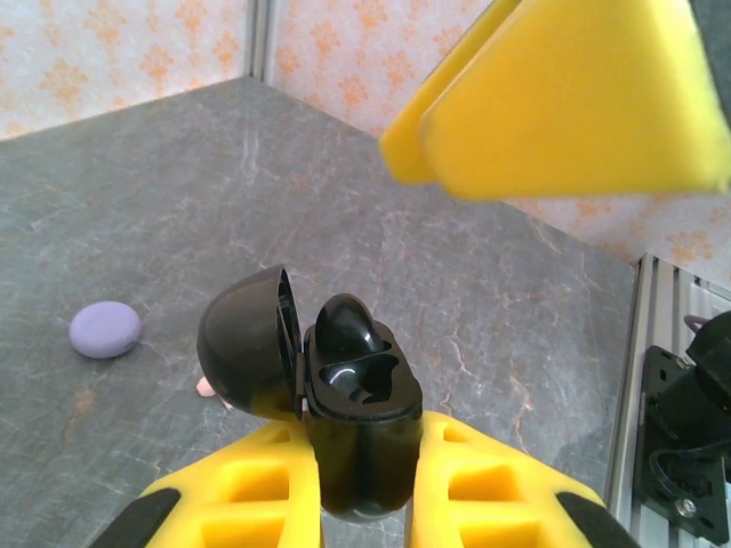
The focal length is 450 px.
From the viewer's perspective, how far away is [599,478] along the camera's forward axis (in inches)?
14.41

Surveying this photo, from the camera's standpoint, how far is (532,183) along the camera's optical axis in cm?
6.5

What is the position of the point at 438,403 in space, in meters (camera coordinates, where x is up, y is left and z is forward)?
(-0.110, -0.067, 0.383)

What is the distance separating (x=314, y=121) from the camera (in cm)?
72.1

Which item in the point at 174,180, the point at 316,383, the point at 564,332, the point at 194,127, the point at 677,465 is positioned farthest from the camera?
the point at 194,127

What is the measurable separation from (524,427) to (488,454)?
0.355 metres

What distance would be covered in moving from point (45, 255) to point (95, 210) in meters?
0.075

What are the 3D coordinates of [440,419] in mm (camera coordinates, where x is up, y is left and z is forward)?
(-27, -15, 82)

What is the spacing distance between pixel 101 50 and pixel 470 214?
0.534 metres

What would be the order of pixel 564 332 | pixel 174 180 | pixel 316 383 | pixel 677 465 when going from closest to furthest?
pixel 316 383 < pixel 677 465 < pixel 564 332 < pixel 174 180

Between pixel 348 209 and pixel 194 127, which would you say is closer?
pixel 348 209

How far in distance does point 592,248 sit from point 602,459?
340mm

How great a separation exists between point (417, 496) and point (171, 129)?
2.119 ft

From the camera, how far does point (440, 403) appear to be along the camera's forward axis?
384mm

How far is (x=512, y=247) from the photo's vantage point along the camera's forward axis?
58.5 cm

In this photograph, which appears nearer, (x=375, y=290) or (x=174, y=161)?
(x=375, y=290)

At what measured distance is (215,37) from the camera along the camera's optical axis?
72.7cm

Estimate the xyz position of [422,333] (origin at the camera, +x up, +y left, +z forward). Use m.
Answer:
(-0.057, -0.061, 0.439)

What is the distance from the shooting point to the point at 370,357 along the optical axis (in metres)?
0.085

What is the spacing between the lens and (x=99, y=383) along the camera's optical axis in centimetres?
32.8

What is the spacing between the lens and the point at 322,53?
2.485ft

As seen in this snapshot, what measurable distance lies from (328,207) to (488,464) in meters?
0.504
